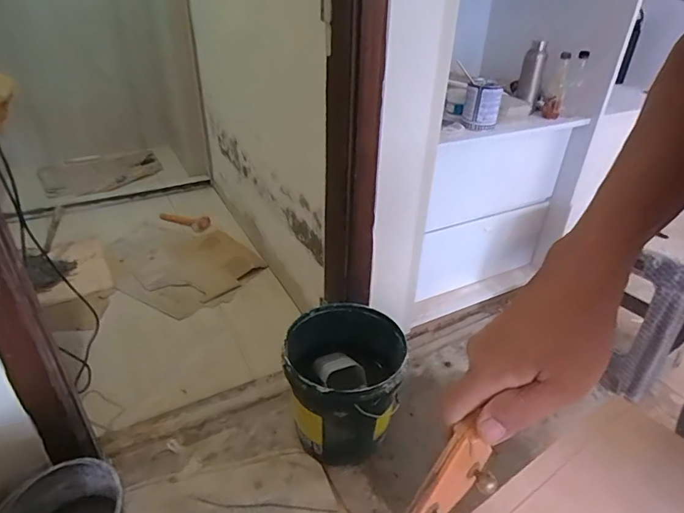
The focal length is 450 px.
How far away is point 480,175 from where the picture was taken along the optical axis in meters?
1.426

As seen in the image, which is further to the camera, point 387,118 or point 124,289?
point 124,289

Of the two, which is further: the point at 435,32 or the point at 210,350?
the point at 210,350

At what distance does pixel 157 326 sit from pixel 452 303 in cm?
104.7

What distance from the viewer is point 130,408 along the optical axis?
1.350 metres

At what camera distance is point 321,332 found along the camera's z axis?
1193 millimetres

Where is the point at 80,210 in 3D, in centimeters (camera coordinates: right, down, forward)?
(-127.1, -22.1, 217.2)

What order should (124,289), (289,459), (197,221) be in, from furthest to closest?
(197,221), (124,289), (289,459)

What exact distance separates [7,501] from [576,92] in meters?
1.811

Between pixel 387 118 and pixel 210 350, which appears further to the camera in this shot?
pixel 210 350

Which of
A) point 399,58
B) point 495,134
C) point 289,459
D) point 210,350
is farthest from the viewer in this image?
point 210,350

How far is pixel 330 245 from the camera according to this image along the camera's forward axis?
120.4cm

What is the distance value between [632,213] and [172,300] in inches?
66.07

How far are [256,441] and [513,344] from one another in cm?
108.9

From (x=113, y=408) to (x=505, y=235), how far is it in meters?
1.430

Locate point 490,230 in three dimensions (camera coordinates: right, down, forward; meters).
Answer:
(0.536, -0.094, 1.615)

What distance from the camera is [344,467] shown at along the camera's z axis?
1.172 metres

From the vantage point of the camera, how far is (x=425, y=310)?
1.541 meters

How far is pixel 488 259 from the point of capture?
5.552 feet

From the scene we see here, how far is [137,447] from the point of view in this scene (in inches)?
46.44

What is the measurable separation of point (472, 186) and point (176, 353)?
1.100 metres

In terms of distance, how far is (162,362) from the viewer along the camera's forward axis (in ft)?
4.669

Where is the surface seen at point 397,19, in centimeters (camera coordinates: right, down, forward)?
(11.3, -48.4, 91.7)
